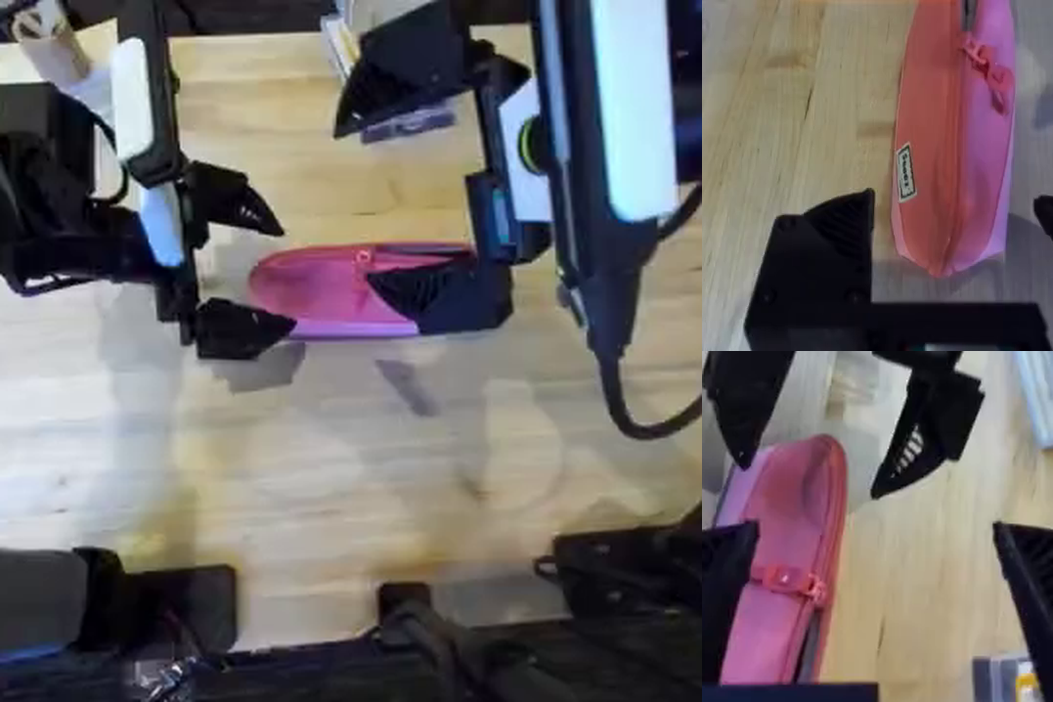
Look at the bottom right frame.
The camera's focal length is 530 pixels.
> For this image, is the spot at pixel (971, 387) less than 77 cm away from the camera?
yes
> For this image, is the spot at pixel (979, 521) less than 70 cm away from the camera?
yes
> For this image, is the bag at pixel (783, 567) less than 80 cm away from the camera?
yes
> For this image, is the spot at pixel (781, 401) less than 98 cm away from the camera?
yes
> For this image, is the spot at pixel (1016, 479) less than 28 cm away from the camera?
no
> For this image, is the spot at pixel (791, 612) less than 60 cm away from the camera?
yes
